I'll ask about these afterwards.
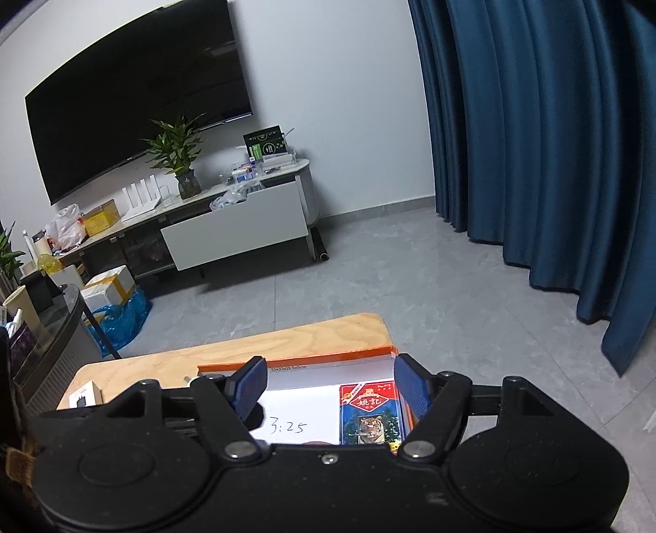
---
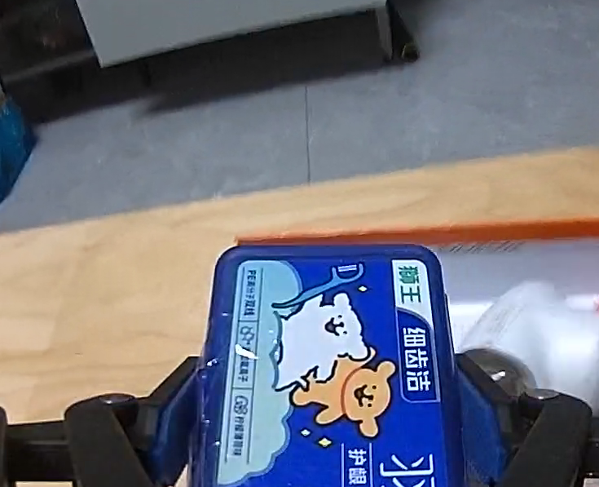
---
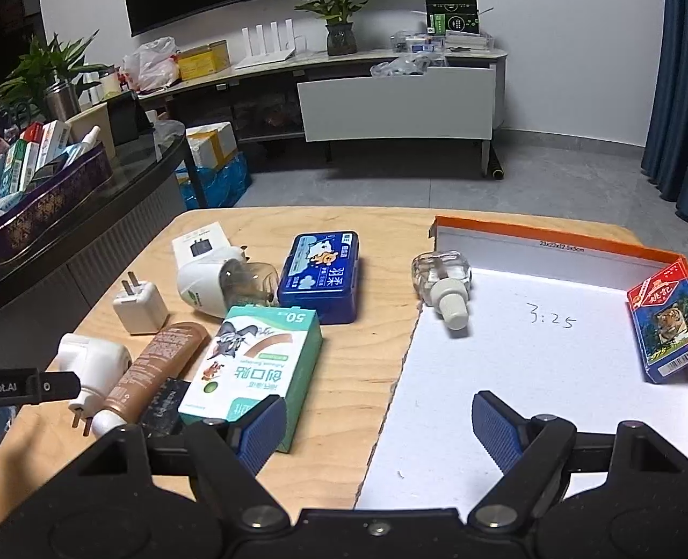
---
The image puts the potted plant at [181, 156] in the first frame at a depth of 1159 mm.
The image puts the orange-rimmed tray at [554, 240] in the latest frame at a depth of 296 mm.
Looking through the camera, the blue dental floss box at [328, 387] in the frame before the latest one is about 117 mm away.
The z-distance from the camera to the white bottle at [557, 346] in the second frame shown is 195 mm.
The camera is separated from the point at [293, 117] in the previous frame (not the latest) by 1215 mm.
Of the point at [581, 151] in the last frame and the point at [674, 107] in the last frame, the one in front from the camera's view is the point at [674, 107] in the last frame.
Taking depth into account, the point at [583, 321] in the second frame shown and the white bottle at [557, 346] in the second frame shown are 16 mm apart.
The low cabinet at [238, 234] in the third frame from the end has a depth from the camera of 1189 mm.
